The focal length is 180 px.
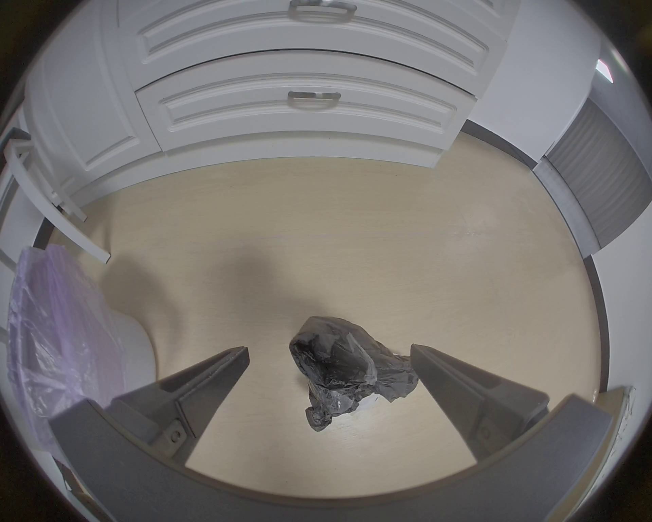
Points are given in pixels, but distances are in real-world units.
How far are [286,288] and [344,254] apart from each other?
0.12 metres

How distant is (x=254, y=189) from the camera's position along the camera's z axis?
36.7 centimetres

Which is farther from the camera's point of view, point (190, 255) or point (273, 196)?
point (273, 196)

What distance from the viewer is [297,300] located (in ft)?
0.90

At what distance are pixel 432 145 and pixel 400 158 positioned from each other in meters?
0.10

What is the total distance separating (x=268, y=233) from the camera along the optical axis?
32.1 cm

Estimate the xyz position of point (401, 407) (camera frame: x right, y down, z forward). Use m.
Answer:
(0.118, 0.229, 0.213)

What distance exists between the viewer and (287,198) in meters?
0.36

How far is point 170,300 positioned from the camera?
0.25 m

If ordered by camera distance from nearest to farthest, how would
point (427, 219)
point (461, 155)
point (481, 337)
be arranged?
point (481, 337) → point (427, 219) → point (461, 155)

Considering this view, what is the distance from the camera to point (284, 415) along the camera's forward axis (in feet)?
0.65

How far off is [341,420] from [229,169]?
1.910ft

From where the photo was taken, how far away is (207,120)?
11.02 inches

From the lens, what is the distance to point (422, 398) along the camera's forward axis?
220 mm

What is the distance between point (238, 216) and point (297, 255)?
0.516 feet

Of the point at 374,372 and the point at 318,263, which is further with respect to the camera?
the point at 318,263

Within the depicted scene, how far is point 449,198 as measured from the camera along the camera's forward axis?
425mm

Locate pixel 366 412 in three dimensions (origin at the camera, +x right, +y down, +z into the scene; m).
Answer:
(0.060, 0.224, 0.209)

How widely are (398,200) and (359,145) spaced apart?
18.2 centimetres

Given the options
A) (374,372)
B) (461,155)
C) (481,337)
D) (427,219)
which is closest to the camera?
(374,372)

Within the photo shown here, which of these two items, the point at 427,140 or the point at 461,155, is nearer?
the point at 427,140

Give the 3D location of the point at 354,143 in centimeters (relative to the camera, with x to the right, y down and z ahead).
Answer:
(7.4, -30.7, 40.4)

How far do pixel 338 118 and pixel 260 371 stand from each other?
513 millimetres
